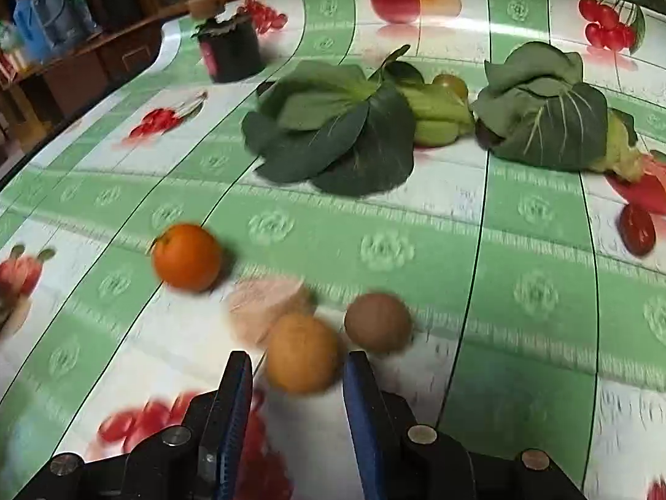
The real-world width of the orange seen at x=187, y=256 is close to 31 millimetres.
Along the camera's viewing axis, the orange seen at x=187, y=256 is 154 millimetres out.
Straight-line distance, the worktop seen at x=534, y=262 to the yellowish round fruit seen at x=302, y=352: 110 millimetres.
